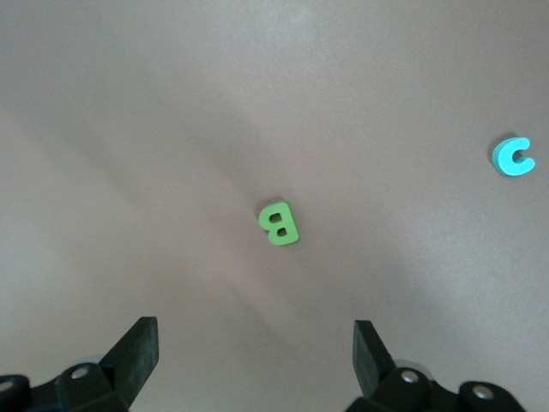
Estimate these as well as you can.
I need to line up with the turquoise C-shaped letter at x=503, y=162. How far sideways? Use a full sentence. The horizontal offset in the image from the tool tip to the turquoise C-shaped letter at x=503, y=162 is 16.4 centimetres right.
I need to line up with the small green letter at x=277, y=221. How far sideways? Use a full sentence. The horizontal offset in the image from the tool tip to the small green letter at x=277, y=221 is 1.0 centimetres right.
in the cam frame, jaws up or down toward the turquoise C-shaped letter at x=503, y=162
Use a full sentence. In the gripper's camera frame, the direction toward the turquoise C-shaped letter at x=503, y=162 is up.
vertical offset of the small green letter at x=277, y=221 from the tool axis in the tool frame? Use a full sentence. The gripper's vertical error to the small green letter at x=277, y=221, expressed in its own frame, is 4.6 centimetres up.
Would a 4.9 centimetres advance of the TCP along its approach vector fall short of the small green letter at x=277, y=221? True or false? true
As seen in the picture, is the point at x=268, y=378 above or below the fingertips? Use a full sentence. The point at x=268, y=378 appears below the fingertips in the picture.
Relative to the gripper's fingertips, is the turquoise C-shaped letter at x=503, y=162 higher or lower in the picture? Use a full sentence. In the picture, the turquoise C-shaped letter at x=503, y=162 appears higher than the gripper's fingertips.
